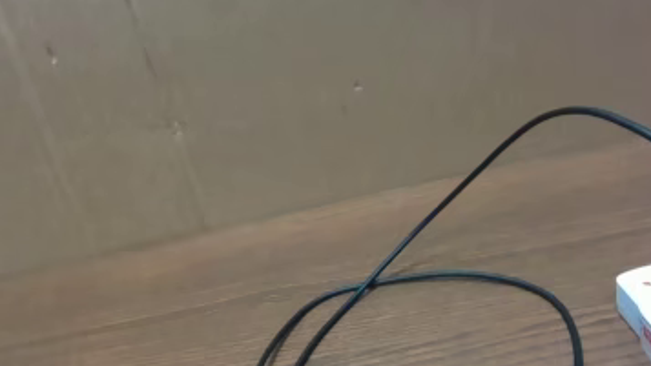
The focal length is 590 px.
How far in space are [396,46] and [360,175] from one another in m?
0.135

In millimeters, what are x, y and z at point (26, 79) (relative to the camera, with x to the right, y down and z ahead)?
(-315, -110, 599)

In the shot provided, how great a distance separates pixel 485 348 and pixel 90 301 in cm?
38.3

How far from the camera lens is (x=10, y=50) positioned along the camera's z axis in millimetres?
588

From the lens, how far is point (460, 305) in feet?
1.410

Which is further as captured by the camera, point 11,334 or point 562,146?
point 562,146

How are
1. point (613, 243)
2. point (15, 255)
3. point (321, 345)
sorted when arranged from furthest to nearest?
point (15, 255)
point (613, 243)
point (321, 345)

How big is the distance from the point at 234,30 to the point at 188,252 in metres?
0.233

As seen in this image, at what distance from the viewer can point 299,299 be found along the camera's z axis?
48.1 centimetres

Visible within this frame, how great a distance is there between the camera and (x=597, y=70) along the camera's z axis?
0.597 meters

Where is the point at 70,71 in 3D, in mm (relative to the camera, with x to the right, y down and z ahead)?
(-265, -116, 597)

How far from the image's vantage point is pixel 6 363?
0.493 m

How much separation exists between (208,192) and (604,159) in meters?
0.393

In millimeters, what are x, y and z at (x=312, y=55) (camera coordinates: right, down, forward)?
(-14, -124, 592)

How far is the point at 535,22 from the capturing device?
0.581m

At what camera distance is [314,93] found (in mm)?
606

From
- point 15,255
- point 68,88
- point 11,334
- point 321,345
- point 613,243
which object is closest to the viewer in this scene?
point 321,345

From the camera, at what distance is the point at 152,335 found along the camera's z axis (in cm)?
48.1

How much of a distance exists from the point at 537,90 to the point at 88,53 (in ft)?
1.462

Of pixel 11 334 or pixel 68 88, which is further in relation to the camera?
pixel 68 88

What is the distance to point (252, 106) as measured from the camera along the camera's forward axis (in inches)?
24.07

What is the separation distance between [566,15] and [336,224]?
0.933 ft

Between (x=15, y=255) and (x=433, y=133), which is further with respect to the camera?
(x=15, y=255)
